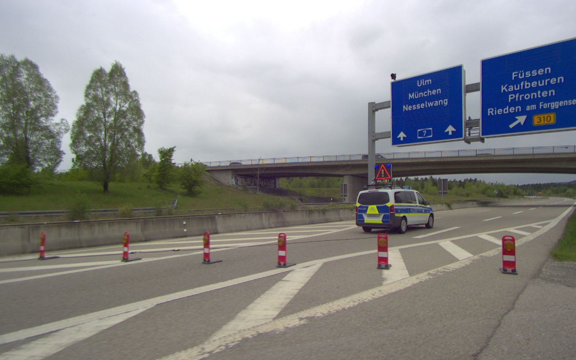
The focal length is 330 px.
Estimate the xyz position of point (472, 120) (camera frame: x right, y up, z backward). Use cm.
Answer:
(1321, 407, -2355)

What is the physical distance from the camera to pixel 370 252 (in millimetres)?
9025

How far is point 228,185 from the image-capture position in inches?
2660

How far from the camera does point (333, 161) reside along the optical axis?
63.0 meters

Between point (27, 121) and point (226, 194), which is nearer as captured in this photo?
point (27, 121)

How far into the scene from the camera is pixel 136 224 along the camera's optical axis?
1250 cm

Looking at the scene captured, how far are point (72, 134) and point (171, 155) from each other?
15.2 meters

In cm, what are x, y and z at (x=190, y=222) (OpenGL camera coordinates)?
(-427, -178, -1426)

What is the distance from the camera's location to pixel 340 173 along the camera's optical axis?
61546 millimetres

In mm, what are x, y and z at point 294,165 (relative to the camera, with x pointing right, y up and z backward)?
(1289, 2637, -62771)

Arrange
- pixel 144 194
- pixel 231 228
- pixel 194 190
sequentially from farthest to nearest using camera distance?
pixel 194 190 > pixel 144 194 > pixel 231 228

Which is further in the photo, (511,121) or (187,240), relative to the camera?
(511,121)

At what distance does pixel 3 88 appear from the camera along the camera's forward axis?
109 feet

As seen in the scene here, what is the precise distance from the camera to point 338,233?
14.3 meters

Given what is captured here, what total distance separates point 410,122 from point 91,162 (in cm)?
3146

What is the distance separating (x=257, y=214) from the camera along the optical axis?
1724 centimetres

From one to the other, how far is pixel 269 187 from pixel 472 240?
66106mm

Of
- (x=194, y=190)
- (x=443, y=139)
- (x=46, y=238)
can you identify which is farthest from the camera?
(x=194, y=190)

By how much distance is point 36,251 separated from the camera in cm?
993

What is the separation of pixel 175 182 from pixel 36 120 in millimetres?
19368

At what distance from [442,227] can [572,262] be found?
898 cm

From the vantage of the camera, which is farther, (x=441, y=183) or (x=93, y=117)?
(x=441, y=183)

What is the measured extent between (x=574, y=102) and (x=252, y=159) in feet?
174
